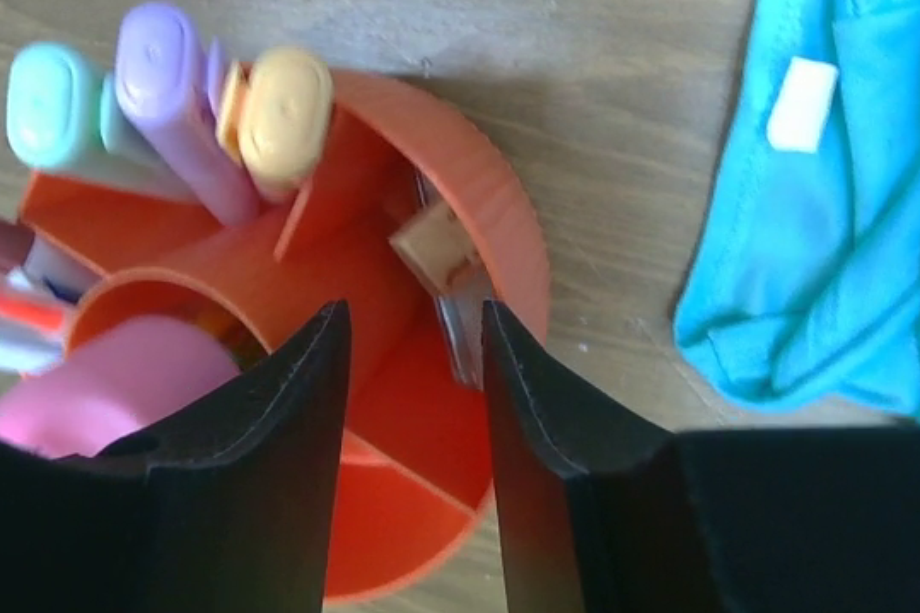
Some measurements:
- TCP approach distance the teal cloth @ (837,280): 1.5 in
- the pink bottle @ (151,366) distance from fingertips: 2.1 in
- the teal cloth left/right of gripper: right
